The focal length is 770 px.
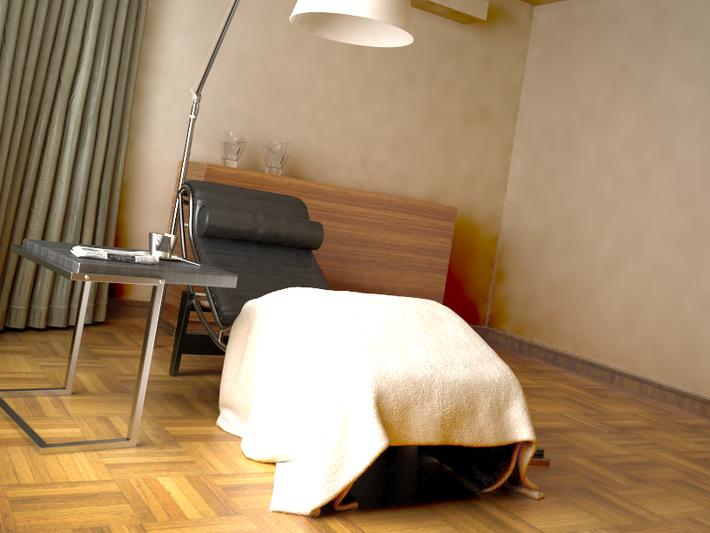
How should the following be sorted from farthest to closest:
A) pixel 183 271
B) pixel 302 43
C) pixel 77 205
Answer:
1. pixel 302 43
2. pixel 77 205
3. pixel 183 271

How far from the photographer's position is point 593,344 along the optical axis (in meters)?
4.83

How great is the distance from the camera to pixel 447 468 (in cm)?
260

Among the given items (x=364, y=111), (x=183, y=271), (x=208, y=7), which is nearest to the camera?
(x=183, y=271)

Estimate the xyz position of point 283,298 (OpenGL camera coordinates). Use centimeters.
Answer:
(-22, -10, -246)

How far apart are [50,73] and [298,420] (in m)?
2.01

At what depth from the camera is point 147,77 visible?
13.5 feet

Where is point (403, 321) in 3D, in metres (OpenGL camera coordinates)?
(0.15, -0.17, -2.43)

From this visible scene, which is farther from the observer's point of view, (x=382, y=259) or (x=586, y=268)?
(x=586, y=268)

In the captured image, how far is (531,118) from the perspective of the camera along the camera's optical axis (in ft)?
17.8

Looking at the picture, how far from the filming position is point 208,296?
3027mm

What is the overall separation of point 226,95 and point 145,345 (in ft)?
7.89

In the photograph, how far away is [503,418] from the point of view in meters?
2.30

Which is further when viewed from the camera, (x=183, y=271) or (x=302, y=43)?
(x=302, y=43)

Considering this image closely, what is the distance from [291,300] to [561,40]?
3677 millimetres

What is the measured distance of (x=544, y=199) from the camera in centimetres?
526

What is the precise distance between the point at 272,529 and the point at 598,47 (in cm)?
409

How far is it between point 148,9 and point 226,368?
7.64ft

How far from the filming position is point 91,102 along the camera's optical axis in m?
3.59

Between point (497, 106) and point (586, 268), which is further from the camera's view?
point (497, 106)

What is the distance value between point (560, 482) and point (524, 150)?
3.25m

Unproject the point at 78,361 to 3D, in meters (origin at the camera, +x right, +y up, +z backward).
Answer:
(-1.11, -0.38, -3.18)

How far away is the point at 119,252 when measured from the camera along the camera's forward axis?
7.88 ft
